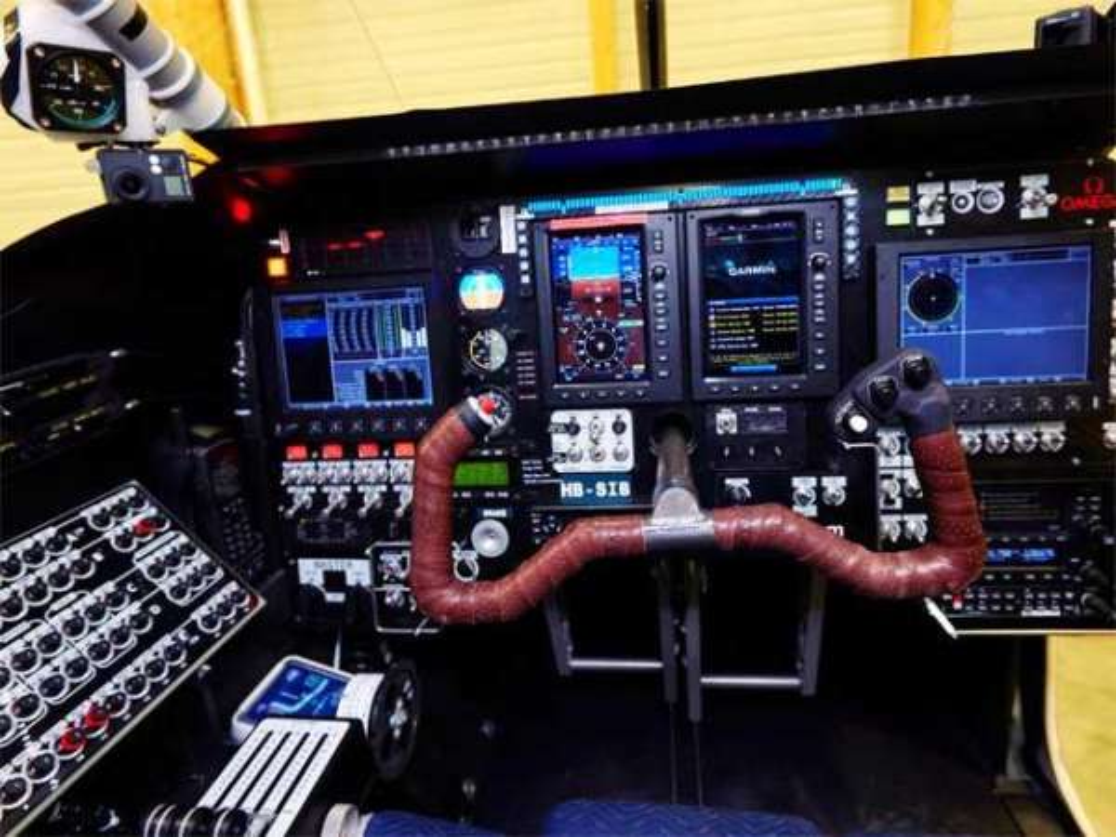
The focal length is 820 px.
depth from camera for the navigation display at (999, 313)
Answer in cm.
Maybe 82.6 cm.

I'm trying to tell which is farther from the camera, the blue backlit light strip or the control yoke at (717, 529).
The more distant is the blue backlit light strip.

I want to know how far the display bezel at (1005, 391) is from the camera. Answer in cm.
The display bezel at (1005, 391) sits about 82.7 cm away.

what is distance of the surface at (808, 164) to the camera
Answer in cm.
Looks like 84.0 cm.

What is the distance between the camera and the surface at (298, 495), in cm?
About 96.9 cm.

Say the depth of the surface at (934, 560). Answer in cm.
Maybe 60.5 cm.

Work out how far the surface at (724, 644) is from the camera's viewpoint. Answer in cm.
It's roughly 103.2 cm from the lens.

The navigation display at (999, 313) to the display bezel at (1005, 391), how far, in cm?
Roughly 7.9 cm.

